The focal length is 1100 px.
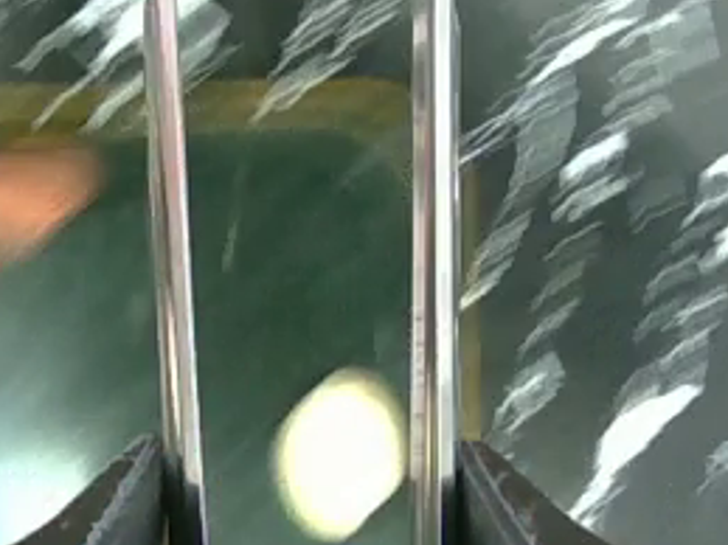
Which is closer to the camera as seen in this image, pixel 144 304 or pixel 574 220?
pixel 144 304

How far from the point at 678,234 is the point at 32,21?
0.201 metres

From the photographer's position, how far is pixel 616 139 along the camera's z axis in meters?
0.338

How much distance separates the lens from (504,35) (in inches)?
13.00

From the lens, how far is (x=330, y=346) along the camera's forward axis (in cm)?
32.0

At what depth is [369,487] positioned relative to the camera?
0.323 m

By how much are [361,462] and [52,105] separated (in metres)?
0.134

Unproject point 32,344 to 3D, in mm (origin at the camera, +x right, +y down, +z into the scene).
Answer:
(-93, 20, 304)

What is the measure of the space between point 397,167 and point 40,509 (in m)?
0.142

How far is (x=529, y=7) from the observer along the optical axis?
1.086 ft

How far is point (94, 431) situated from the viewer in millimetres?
308

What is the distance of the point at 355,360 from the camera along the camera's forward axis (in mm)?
321

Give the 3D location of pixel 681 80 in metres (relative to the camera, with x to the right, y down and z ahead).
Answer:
(0.096, -0.058, 0.341)

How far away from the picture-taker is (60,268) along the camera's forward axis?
0.304 metres

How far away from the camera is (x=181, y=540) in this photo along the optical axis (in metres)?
0.136

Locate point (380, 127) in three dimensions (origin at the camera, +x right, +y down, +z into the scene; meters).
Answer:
(0.005, -0.042, 0.321)

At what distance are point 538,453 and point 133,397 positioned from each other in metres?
0.124

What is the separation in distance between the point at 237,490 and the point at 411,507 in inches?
2.05

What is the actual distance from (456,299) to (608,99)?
7.5cm
